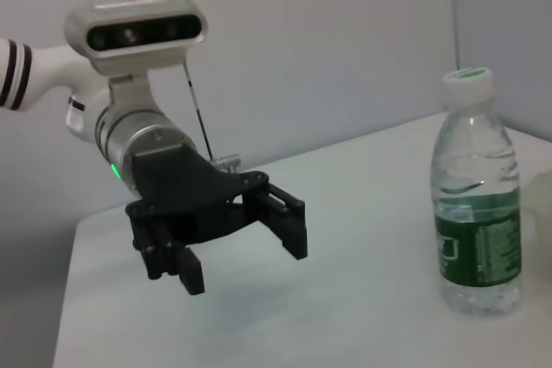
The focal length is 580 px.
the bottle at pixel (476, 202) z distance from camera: 39.7cm
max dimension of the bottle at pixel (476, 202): 17.9cm
